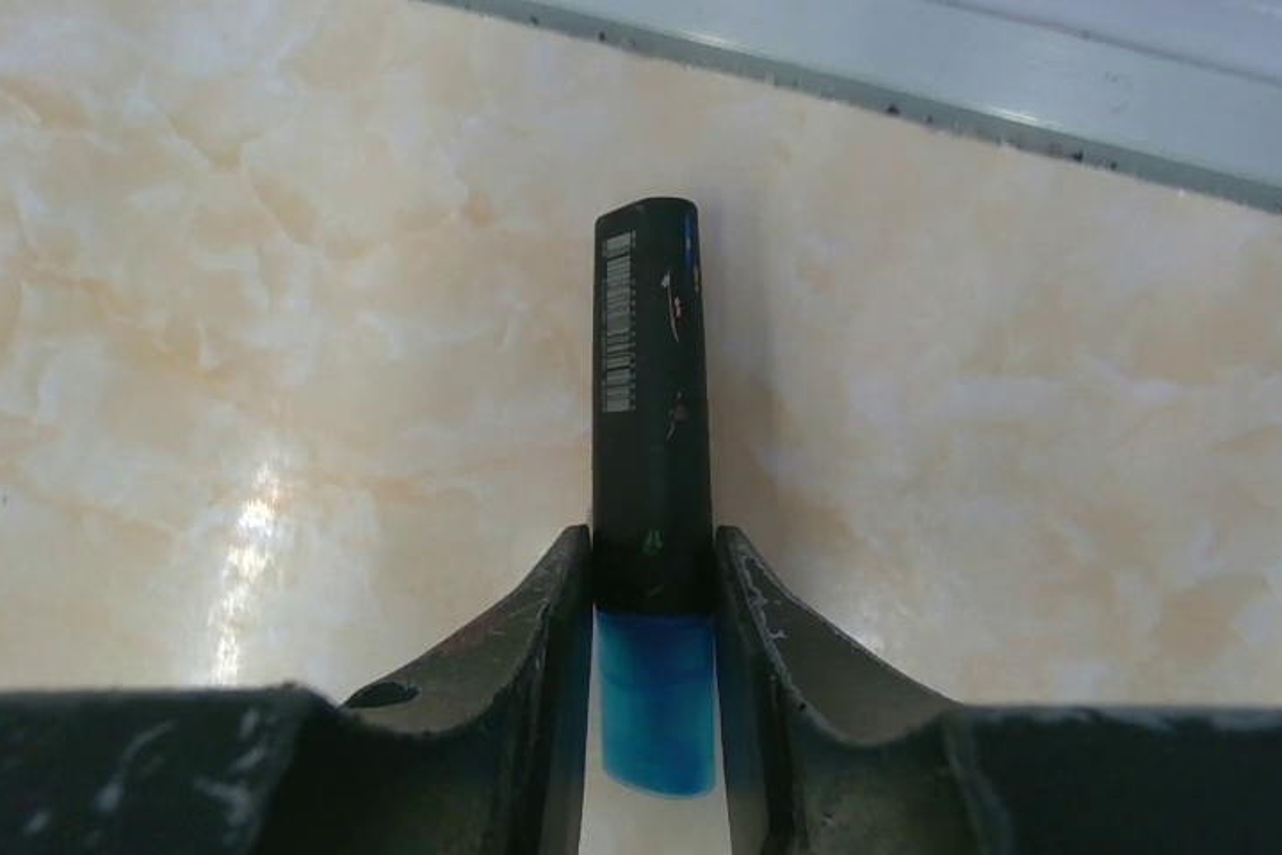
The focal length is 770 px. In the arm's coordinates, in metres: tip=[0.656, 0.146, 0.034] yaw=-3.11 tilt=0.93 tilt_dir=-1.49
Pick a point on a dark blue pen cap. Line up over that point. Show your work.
Dark blue pen cap: at (654, 645)
Going straight down, the gripper lands at: (658, 538)
Error right in the picture ≈ 0.000 m
Error up in the picture ≈ -0.017 m
Picture right, in the arm's axes = (cos(yaw), sin(yaw)) = (cos(-3.11), sin(-3.11)) = (-1.000, -0.032)
Picture up, in the arm's axes = (-sin(yaw), cos(yaw)) = (0.032, -1.000)
Move = error right × picture right + error up × picture up = 0.000 × (-1.000, -0.032) + (-0.017) × (0.032, -1.000) = (-0.001, 0.017) m
New position = tip + move = (0.656, 0.146) + (-0.001, 0.017) = (0.655, 0.163) m
Distance to move = √((-0.001)² + 0.017²) = 0.017 m
Lined up before moving (within 0.02 m)? 0.017 < 0.02, so yes
